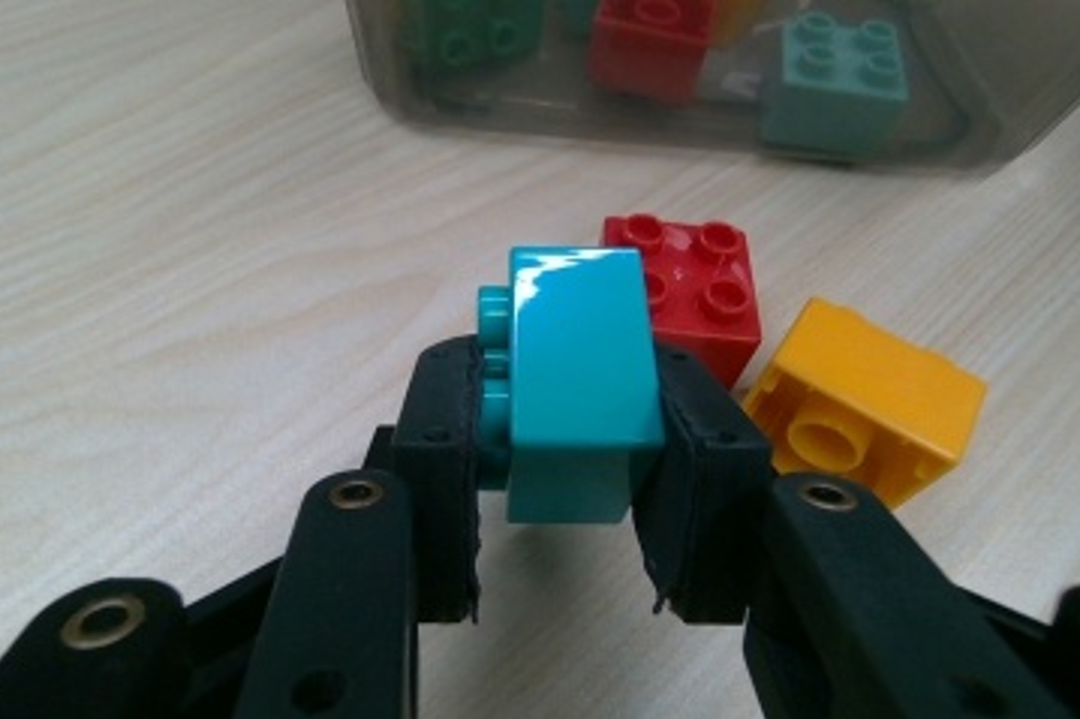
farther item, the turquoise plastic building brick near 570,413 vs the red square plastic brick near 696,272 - the red square plastic brick
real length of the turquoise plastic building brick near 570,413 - 4 centimetres
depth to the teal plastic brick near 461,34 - 17 centimetres
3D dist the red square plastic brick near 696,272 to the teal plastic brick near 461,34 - 9 centimetres
